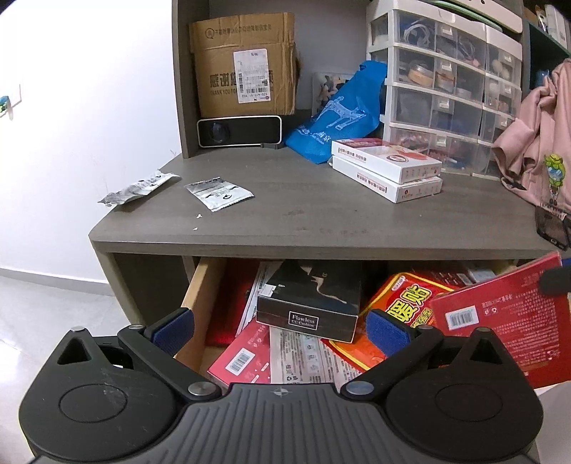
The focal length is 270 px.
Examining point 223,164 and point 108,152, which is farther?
point 108,152

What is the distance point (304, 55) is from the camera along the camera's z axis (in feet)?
1.960

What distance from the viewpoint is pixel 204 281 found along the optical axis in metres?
0.301

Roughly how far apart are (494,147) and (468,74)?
0.183 m

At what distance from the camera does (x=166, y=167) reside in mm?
511

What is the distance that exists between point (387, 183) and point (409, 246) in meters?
0.128

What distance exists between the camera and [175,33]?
1.290 ft

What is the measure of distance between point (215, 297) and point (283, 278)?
0.375 ft

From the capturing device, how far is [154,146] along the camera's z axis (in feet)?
2.576

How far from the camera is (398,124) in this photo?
1.499ft

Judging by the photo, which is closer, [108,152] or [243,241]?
[243,241]

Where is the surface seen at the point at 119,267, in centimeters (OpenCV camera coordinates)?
(-23.3, 3.0, 33.2)

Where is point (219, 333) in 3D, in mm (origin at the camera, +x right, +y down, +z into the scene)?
(-74, 103, 303)

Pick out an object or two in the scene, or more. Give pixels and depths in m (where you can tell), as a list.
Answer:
- projector [239, 130]: 0.594 m
- blue bag [339, 114]: 0.577 m
- clear drawer organiser [446, 79]
- cardboard box [246, 64]: 0.488 m
- grey desk [321, 221]: 0.318 m

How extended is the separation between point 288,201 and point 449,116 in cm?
41.3

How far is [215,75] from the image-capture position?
0.506 metres

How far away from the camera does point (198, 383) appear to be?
63 mm

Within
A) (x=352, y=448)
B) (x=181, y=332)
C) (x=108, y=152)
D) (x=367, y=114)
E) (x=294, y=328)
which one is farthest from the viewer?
(x=108, y=152)
